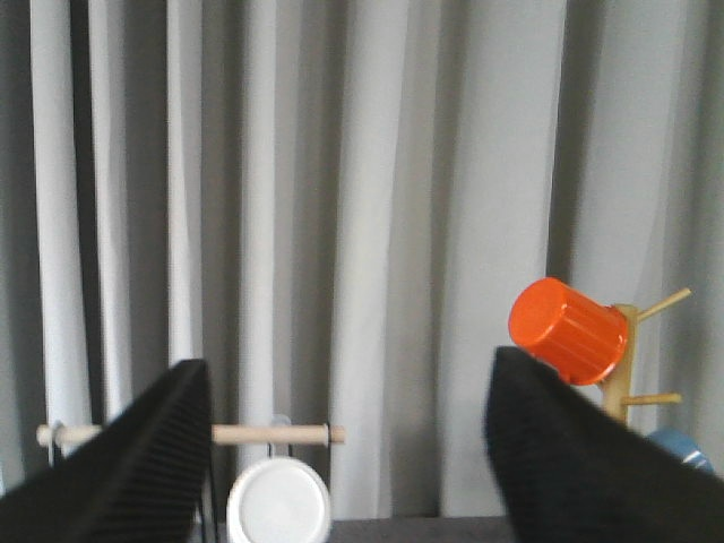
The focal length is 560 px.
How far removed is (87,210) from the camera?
22.50 inches

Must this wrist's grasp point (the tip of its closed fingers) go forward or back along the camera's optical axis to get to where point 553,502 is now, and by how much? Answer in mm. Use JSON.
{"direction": "back", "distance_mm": 33}

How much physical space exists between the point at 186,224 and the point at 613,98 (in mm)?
470

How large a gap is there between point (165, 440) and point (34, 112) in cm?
56.8

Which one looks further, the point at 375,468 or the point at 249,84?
the point at 375,468

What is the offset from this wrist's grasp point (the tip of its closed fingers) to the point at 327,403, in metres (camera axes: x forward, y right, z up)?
(0.533, -0.040, -0.146)

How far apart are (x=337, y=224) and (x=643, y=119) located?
344 mm

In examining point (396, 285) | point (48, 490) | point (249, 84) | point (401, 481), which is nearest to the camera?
point (48, 490)

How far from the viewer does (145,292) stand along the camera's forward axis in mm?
602

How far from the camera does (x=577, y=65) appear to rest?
0.611m

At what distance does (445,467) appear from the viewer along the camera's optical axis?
657 millimetres

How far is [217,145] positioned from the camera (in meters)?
0.596

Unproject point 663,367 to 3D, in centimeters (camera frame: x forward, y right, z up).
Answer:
(62.4, 33.3, -13.1)

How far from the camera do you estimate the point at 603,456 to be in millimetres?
73

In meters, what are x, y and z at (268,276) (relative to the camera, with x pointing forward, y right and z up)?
(0.589, -0.099, -0.029)

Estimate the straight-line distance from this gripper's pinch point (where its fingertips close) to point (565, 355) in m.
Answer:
0.383

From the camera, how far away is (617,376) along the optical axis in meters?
0.491

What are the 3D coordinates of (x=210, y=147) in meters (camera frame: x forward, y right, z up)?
(0.592, -0.160, 0.107)

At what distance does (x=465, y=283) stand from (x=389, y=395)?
0.499 ft

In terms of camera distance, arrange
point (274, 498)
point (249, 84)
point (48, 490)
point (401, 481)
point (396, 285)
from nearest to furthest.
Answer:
point (48, 490) → point (274, 498) → point (249, 84) → point (396, 285) → point (401, 481)

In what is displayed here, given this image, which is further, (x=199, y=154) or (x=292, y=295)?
(x=292, y=295)

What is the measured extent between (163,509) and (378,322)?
522mm

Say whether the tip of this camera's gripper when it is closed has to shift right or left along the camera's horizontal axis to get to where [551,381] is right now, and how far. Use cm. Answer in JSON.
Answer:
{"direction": "right", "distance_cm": 3.3}

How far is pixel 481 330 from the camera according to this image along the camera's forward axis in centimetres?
63.3

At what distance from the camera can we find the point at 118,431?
83 mm

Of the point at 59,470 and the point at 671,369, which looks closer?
the point at 59,470

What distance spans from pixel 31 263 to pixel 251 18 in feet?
1.133
